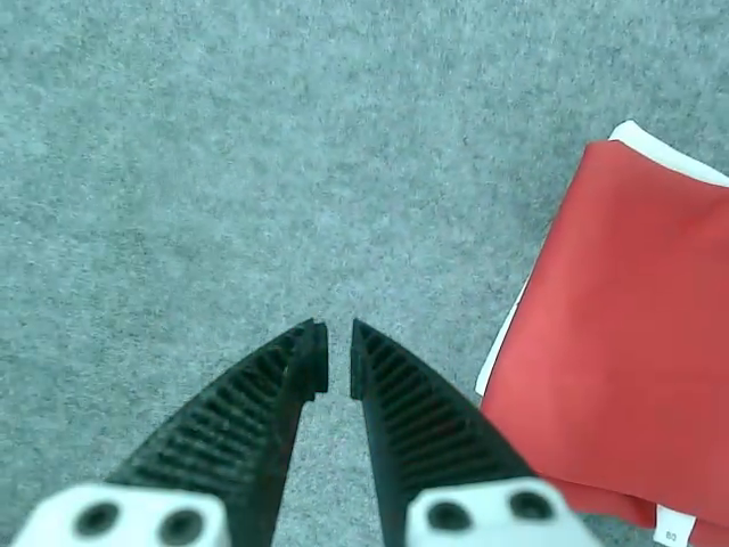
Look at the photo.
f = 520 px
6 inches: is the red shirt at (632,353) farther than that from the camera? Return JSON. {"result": true}
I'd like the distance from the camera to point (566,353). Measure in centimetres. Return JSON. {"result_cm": 22.3}
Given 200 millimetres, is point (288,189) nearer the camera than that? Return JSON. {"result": false}
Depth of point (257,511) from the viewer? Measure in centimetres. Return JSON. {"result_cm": 8.7}
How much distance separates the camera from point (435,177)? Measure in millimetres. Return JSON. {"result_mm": 250}
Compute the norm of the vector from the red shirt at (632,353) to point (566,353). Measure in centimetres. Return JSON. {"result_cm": 2.7}
